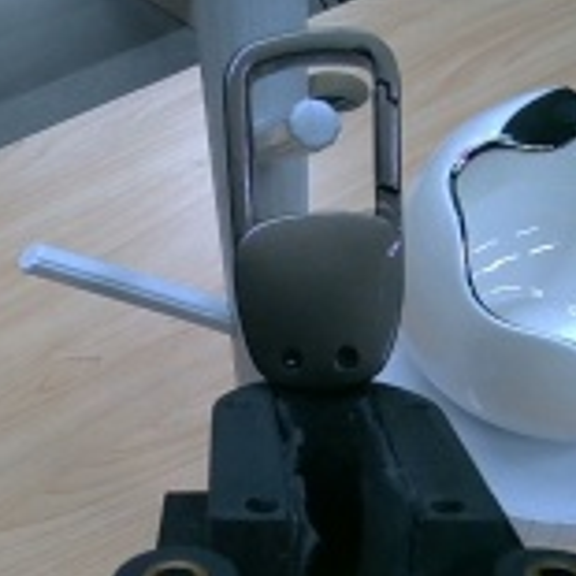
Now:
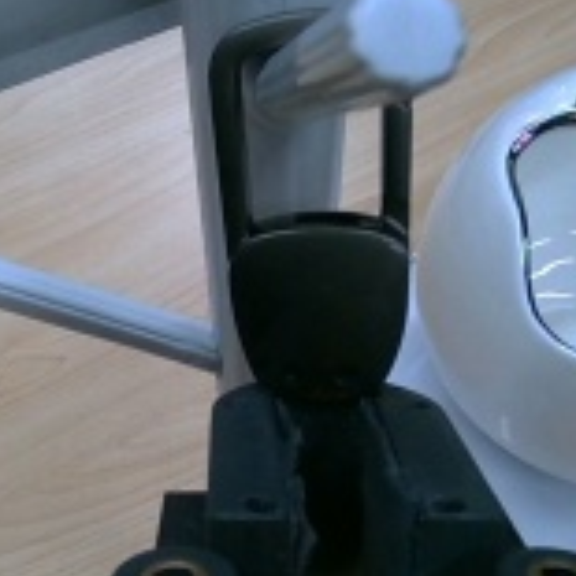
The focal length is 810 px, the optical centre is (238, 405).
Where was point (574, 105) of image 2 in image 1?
[501, 133]
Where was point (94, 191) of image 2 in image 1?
[117, 218]
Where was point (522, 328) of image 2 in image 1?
[465, 308]
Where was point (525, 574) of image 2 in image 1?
on the gripper
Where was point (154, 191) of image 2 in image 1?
[168, 216]
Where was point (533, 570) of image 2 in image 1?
on the gripper
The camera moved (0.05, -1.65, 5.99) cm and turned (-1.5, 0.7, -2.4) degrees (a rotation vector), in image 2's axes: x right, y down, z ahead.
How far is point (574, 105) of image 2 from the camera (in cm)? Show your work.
Same point in image 1: (501, 133)
Lens distortion: small
With the camera's turn undone = (501, 133) rotated by (1.5, -0.7, 2.4) degrees = (504, 121)
Disparity in x = 504 - 574 = -70 px
Pixels from centre = 504 - 238 = 266 px
Depth = (focal length * move right - pixels from centre * move ahead) / disparity = (810 * 0.05 - 266 * 5.99) / (-70) = (40.5 - 1593.34) / (-70) = -1552.84 / (-70) = 22.2 cm
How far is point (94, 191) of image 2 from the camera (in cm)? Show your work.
Same point in image 1: (117, 218)
Lens distortion: small
With the camera's turn undone = (117, 218) rotated by (1.5, -0.7, 2.4) degrees = (115, 190)
Disparity in x = 115 - 94 = 21 px
Pixels from centre = 115 - 238 = -123 px
Depth = (focal length * move right - pixels from centre * move ahead) / disparity = (810 * 0.05 - (-123) * 5.99) / 21 = (40.5 - (-736.77)) / 21 = 777.27 / 21 = 37.0 cm
